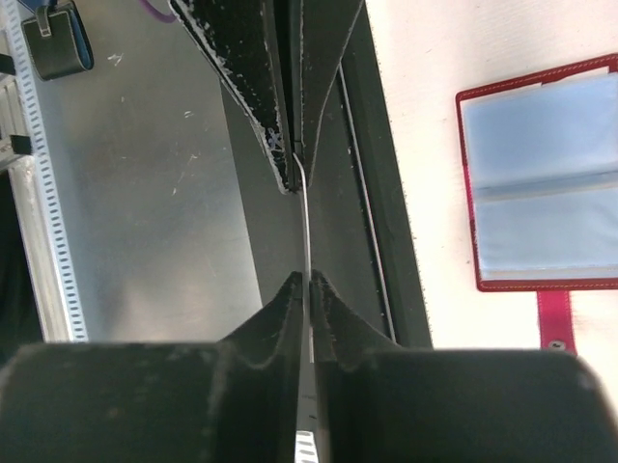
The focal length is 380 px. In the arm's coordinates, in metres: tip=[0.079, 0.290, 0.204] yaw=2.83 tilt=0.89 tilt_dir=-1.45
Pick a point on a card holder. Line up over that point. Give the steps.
Card holder: pixel (539, 132)
Going straight down, the gripper lands at: (414, 235)
Error right in the image ≈ 0.089 m
Error up in the image ≈ 0.079 m
Image right, in the arm's axes = (cos(yaw), sin(yaw)) = (cos(2.83), sin(2.83)) = (-0.952, 0.307)
Image up, in the arm's axes = (-sin(yaw), cos(yaw)) = (-0.307, -0.952)
Move = error right × image right + error up × image up = 0.089 × (-0.952, 0.307) + 0.079 × (-0.307, -0.952) = (-0.109, -0.048) m
Goal = tip + move = (0.079, 0.290) + (-0.109, -0.048) = (-0.030, 0.242) m
Length of the move = √((-0.109)² + (-0.048)²) = 0.119 m
Lined up already (within 0.02 m)? 0.119 ≥ 0.02, so no
